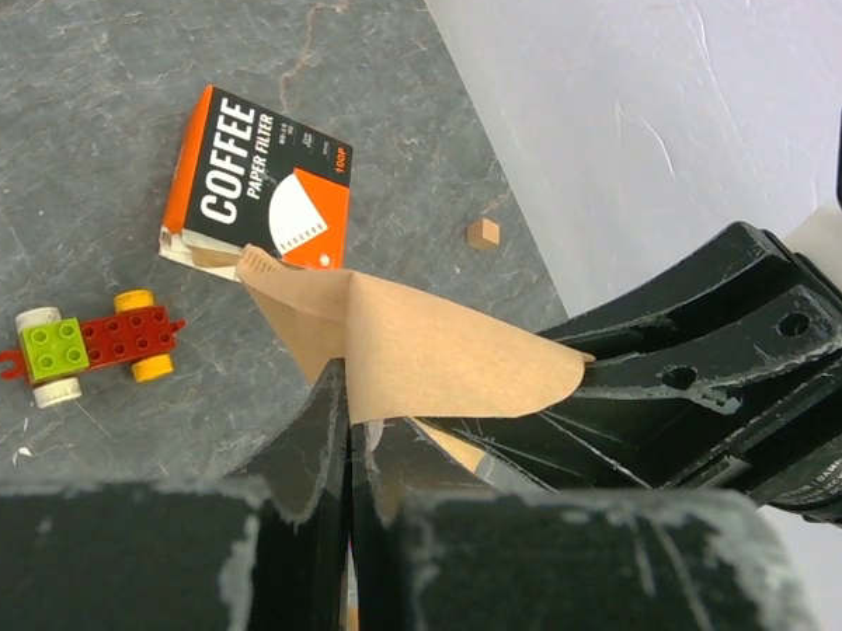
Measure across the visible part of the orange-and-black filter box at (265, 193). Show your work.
Actual size ~ 14.1 cm
Endpoints: (175, 169), (347, 216)
Size in pixels = sqrt((347 - 175)**2 + (216 - 169)**2) = 178 px
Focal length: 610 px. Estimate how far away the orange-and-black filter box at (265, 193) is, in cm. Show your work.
Distance = focal length * actual size / size in pixels = 610 * 14.1 / 178 = 48.3 cm
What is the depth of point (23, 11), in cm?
45.9
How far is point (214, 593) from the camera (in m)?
0.03
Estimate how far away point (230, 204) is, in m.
0.45
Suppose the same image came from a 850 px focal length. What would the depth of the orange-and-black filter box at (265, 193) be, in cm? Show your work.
Distance = focal length * actual size / size in pixels = 850 * 14.1 / 178 = 67.3 cm
